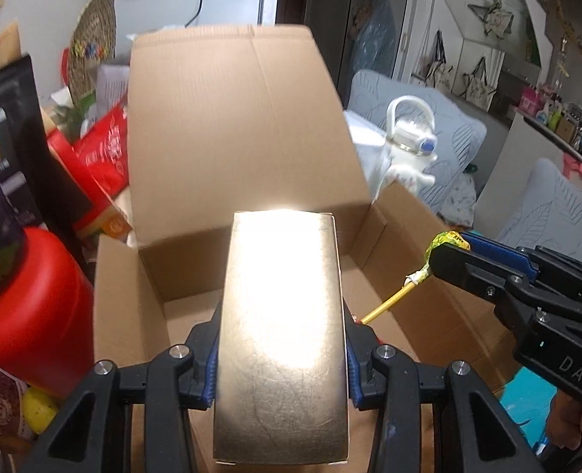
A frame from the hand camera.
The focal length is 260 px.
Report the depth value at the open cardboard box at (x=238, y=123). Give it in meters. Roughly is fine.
0.22 meters, roughly.
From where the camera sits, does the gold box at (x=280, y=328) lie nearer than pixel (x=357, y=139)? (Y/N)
Y
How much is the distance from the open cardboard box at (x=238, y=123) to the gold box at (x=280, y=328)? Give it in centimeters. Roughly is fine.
approx 20 centimeters
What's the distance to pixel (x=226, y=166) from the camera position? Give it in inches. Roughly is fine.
It's roughly 9 inches from the lens.
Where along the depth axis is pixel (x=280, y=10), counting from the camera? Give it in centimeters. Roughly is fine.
251 centimeters.
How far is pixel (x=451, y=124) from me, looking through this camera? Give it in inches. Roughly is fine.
About 19 inches from the camera.
